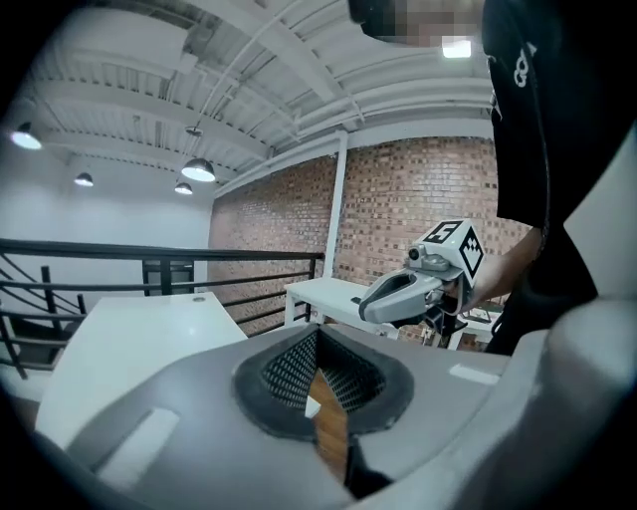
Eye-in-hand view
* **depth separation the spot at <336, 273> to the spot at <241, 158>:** 134 cm.
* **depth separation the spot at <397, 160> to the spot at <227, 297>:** 240 cm.
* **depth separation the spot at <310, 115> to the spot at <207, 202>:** 299 cm.
